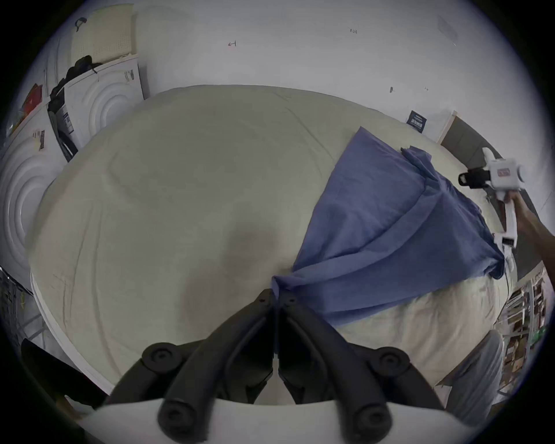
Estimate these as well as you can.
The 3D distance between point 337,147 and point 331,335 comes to 30.7 cm.
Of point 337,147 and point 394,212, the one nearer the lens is point 394,212.
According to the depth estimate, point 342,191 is 21.3 cm from the camera.
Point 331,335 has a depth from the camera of 6.0 cm.
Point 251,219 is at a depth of 17.5 cm.
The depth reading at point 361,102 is 75.5 cm.
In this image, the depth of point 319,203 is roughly 19.8 cm.
